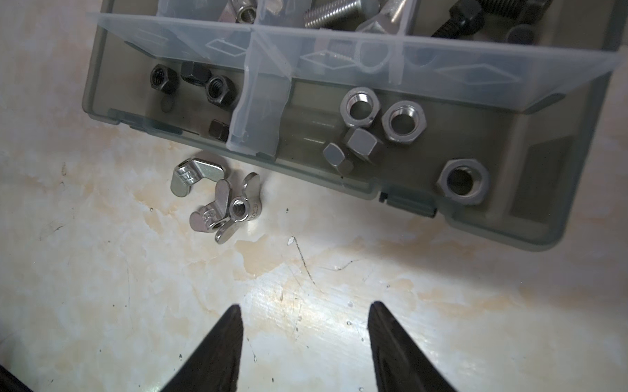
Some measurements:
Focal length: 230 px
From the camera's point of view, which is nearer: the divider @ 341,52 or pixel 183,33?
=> Looks like the divider @ 341,52.
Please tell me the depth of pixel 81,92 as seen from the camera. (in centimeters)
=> I'd estimate 25.1 cm.
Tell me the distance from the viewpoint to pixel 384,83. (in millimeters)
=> That's 141 mm.
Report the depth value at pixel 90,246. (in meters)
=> That's 0.244 m.
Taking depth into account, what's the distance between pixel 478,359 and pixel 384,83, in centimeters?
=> Best guess: 16.1 cm.
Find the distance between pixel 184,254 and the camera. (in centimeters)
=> About 20.6 cm.
